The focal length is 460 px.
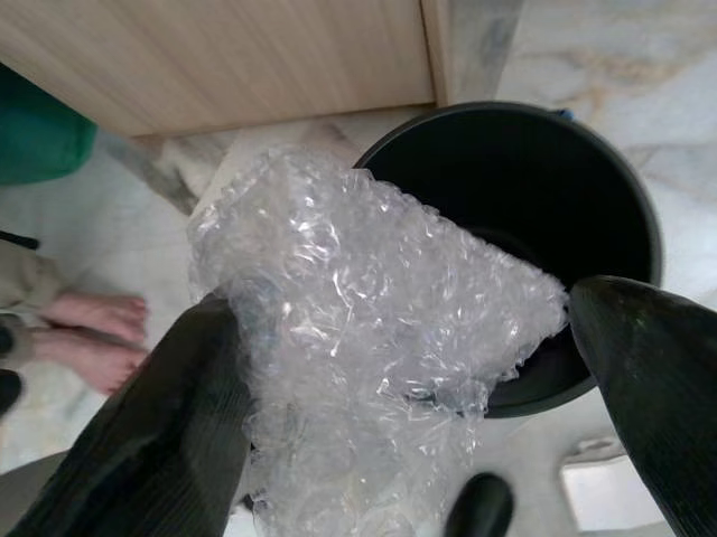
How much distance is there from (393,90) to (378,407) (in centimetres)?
59.0

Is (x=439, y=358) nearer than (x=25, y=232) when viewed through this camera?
Yes

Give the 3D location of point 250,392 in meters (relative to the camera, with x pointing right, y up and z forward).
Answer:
(-0.020, -0.023, 0.084)

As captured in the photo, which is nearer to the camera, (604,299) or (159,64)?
(604,299)

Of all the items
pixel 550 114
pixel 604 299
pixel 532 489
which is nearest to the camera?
pixel 604 299

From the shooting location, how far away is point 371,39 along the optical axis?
0.525 meters

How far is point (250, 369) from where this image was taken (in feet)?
0.269

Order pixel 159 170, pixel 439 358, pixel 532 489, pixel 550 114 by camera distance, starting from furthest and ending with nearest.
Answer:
pixel 159 170 → pixel 532 489 → pixel 550 114 → pixel 439 358

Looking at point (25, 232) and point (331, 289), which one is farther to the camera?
point (25, 232)

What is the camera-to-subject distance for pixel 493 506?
57.4cm

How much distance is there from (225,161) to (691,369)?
851 mm

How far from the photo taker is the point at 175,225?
0.838 m

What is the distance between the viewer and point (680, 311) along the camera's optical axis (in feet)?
0.234

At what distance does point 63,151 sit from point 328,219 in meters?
1.009

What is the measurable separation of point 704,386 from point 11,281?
82.6 centimetres

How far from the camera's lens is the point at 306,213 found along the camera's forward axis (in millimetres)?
96

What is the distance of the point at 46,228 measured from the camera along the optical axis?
91.3 cm

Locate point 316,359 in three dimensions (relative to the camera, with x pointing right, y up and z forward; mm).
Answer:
(-9, -19, 92)

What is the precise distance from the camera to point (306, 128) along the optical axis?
2.636 ft

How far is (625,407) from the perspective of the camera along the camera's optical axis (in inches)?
3.19

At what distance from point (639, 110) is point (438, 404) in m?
0.728

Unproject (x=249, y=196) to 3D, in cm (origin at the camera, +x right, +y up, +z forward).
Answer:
(-2.4, 1.6, 10.0)

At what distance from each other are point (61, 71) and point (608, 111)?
785 millimetres
